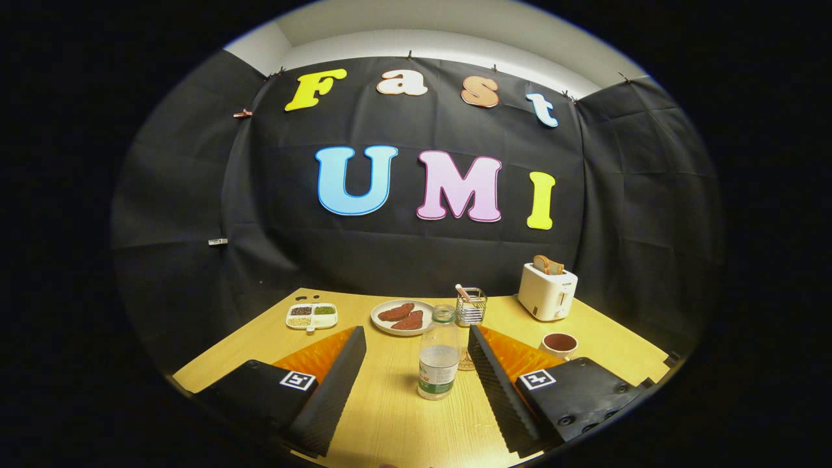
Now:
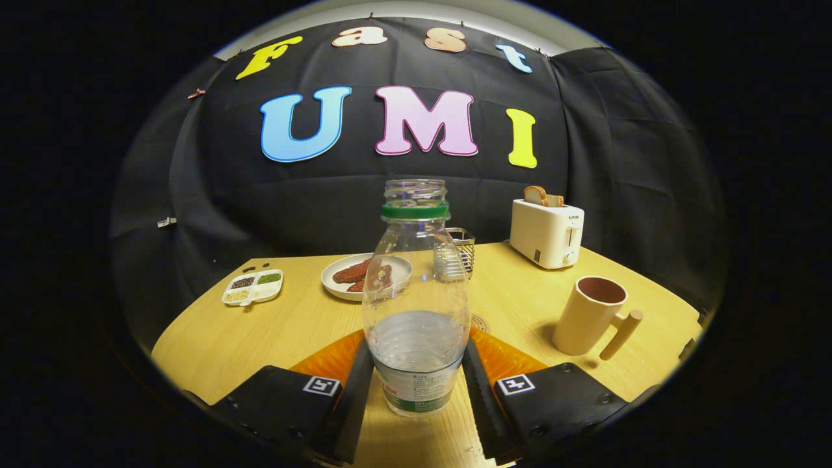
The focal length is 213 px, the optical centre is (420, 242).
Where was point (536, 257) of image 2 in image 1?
[534, 311]
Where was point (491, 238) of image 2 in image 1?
[504, 291]
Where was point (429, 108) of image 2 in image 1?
[463, 175]
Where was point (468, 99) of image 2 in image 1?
[497, 165]
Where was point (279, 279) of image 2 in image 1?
[334, 312]
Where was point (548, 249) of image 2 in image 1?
[543, 306]
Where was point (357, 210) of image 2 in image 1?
[397, 261]
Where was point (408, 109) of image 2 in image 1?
[445, 177]
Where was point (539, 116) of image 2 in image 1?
[560, 175]
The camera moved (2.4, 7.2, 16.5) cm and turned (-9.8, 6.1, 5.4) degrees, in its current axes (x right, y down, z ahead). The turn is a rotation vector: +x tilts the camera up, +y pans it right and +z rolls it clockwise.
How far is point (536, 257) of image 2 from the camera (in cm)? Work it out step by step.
In image 1: (534, 311)
Lens distortion: too large to triangulate
Estimated depth ≈ 47.8 cm
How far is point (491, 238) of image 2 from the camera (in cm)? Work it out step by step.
In image 1: (504, 291)
Lens distortion: too large to triangulate
Estimated depth ≈ 77.9 cm
